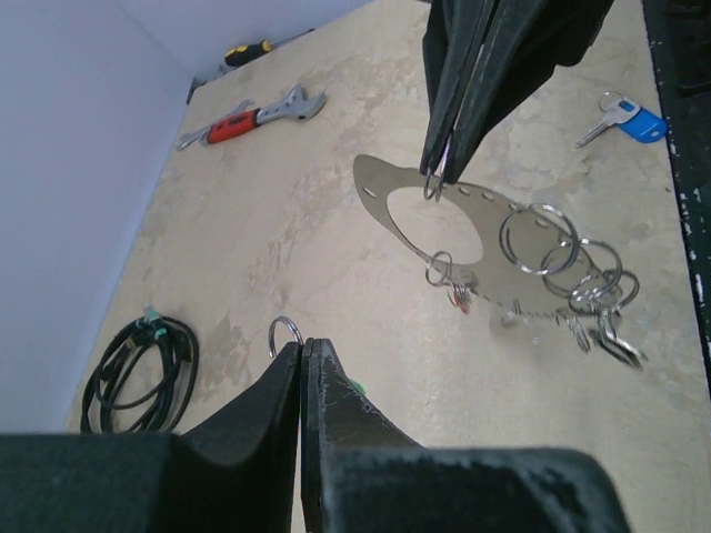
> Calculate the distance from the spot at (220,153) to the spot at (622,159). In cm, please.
54.8
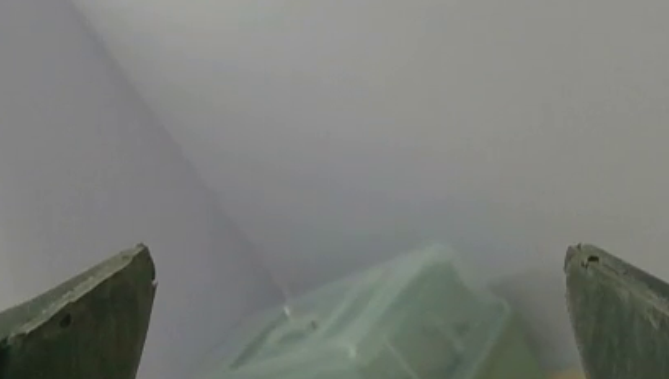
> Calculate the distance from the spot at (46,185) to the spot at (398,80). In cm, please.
49.1
